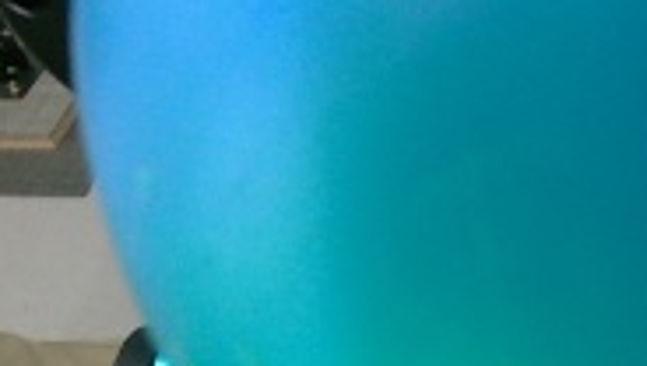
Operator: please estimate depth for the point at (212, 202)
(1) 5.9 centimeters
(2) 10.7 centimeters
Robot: (1) 5.9 centimeters
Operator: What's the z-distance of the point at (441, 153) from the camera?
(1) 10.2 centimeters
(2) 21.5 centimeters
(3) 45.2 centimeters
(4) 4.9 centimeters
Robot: (4) 4.9 centimeters
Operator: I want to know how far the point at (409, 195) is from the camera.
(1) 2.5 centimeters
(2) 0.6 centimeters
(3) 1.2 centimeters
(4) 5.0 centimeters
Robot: (4) 5.0 centimeters
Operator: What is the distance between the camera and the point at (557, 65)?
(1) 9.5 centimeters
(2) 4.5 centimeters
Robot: (2) 4.5 centimeters
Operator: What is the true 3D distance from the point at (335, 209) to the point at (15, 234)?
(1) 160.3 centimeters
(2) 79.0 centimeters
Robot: (1) 160.3 centimeters
